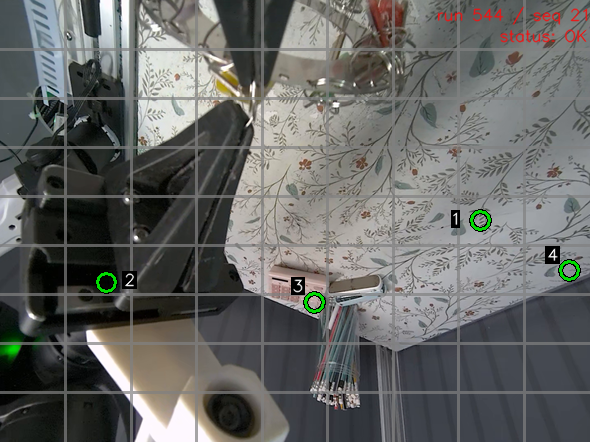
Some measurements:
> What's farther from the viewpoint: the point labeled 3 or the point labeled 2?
the point labeled 3
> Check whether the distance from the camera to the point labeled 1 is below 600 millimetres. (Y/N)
Y
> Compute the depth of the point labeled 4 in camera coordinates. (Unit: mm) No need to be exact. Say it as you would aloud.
four hundred eighty-four millimetres
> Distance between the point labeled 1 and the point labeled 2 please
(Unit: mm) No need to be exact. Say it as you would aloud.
four hundred seventy-three millimetres
